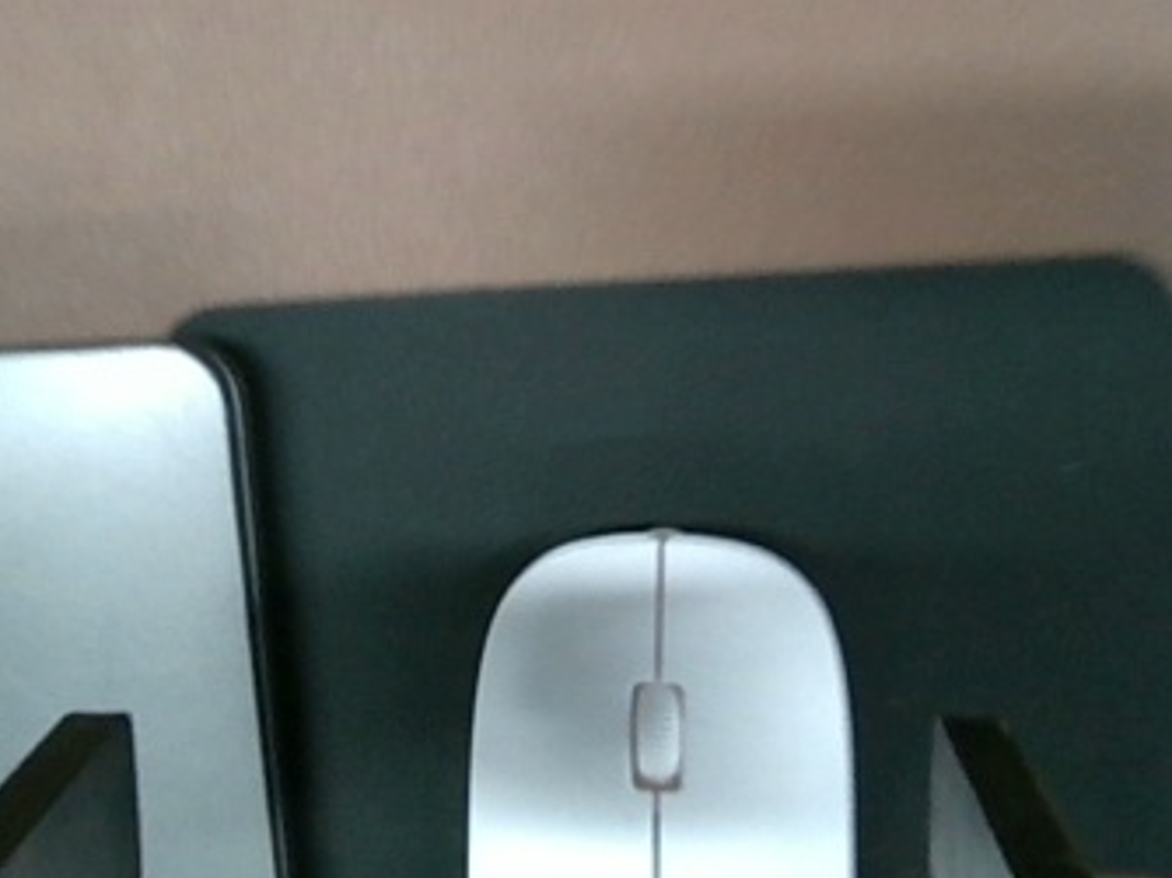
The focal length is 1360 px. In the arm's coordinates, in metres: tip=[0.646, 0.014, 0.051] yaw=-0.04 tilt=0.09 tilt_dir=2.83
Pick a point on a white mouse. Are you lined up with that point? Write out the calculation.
White mouse: pixel (659, 827)
Going straight down, the gripper lands at: (579, 664)
Offset right in the picture: about 0.012 m
Offset up in the picture: about -0.026 m
Picture right, in the arm's axes = (cos(yaw), sin(yaw)) = (cos(-0.04), sin(-0.04)) = (0.999, -0.040)
Picture up, in the arm's axes = (-sin(yaw), cos(yaw)) = (0.040, 0.999)
Move = offset right * picture right + offset up * picture up = 0.012 * (0.999, -0.040) + (-0.026) * (0.040, 0.999) = (0.011, -0.026) m
Target = tip + move = (0.646, 0.014) + (0.011, -0.026) = (0.657, -0.012) m
Distance to move = sqrt(0.011^2 + (-0.026)^2) = 0.028 m
Lined up (within 0.02 m)? 0.028 >= 0.02, so no
